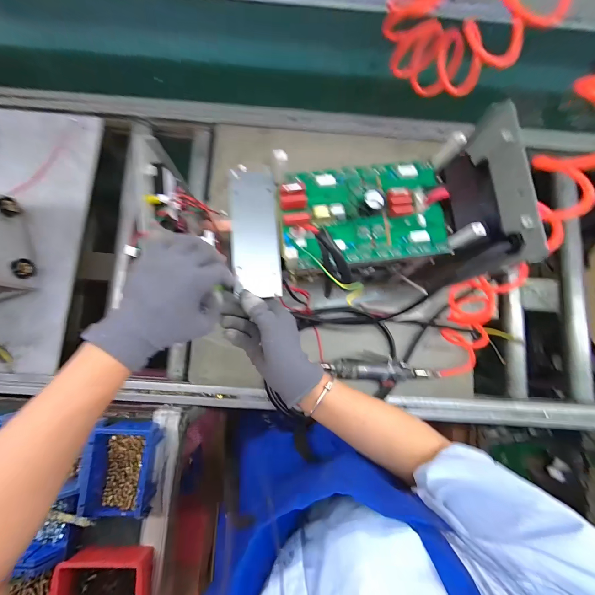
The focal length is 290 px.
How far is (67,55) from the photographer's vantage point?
728 millimetres

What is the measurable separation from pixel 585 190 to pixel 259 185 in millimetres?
403

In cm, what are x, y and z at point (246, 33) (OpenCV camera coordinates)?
(-15.7, -80.6, 87.9)

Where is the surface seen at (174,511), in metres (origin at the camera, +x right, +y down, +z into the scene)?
(-0.238, 0.415, 0.552)

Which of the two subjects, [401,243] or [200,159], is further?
[200,159]

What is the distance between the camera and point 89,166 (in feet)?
2.183

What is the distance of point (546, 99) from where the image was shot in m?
0.728

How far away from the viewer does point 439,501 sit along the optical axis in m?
0.262

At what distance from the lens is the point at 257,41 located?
0.894 m

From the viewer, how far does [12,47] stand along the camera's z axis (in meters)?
0.693

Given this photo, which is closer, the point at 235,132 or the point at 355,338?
the point at 355,338

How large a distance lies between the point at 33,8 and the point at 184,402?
995 mm

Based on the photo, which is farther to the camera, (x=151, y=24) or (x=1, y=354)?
(x=151, y=24)

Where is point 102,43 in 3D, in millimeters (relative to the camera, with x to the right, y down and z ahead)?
(-525, -682, 775)

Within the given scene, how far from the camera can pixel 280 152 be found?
1.103 ft

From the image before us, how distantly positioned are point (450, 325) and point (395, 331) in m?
0.107

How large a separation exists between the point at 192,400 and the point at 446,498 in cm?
49.5

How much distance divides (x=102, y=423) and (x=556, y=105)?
123.6cm

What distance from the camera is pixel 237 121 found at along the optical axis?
2.275ft

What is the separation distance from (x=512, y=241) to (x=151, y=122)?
0.793 meters

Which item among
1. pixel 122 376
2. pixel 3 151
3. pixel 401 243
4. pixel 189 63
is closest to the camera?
pixel 122 376

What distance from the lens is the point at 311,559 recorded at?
0.215 meters

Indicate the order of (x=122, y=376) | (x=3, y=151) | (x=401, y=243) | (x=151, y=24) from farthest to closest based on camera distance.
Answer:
1. (x=151, y=24)
2. (x=3, y=151)
3. (x=401, y=243)
4. (x=122, y=376)
